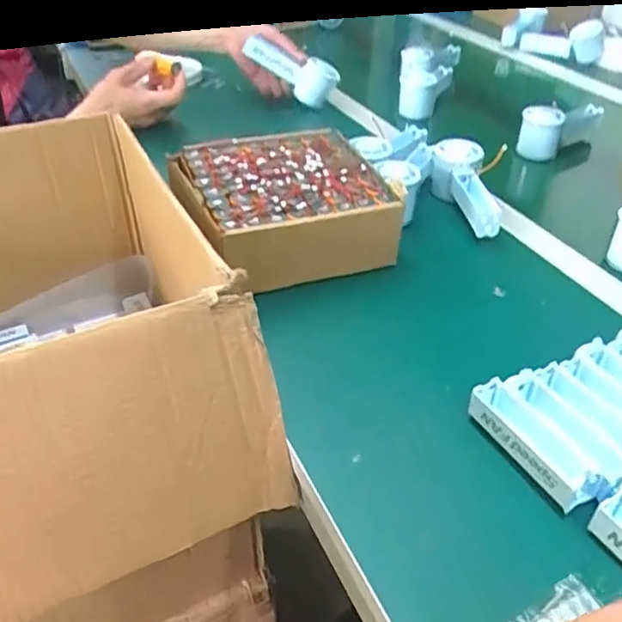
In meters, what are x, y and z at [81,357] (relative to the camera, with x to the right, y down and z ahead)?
(-0.136, 0.028, 0.361)

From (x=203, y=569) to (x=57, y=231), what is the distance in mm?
452

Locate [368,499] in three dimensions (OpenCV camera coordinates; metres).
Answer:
(0.079, 0.260, 0.840)

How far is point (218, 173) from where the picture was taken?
2.018ft

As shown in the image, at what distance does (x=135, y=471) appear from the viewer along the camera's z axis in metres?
0.419

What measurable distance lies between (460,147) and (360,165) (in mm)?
136

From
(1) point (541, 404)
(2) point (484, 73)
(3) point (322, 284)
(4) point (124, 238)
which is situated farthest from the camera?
(2) point (484, 73)

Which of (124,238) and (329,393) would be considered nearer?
(329,393)

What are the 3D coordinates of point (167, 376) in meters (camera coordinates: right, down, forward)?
(-0.096, 0.044, 0.407)

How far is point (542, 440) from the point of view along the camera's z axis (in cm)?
48.7

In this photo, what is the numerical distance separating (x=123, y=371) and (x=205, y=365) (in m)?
0.058

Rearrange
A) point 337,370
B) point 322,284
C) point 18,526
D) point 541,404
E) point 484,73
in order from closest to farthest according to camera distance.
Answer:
point 18,526
point 541,404
point 322,284
point 337,370
point 484,73

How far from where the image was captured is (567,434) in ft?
1.590

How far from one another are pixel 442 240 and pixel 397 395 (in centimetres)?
20.2

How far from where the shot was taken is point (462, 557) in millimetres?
854

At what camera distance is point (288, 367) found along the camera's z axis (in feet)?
2.336

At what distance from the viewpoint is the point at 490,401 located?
0.469 meters

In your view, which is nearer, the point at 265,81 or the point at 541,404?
the point at 541,404

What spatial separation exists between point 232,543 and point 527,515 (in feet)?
1.344

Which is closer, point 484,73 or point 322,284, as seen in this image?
point 322,284

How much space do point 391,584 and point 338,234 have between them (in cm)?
54.7

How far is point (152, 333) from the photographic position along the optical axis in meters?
0.393

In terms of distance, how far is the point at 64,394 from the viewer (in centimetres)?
36.9
